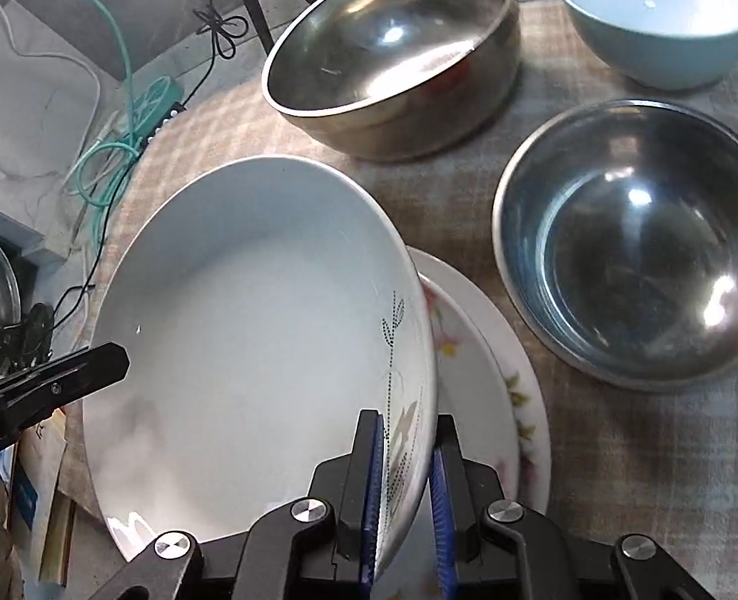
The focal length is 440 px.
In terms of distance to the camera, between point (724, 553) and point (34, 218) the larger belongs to point (34, 218).
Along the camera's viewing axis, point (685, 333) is 6 in out.
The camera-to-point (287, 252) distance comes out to 7 in.
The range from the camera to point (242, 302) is 7 in.
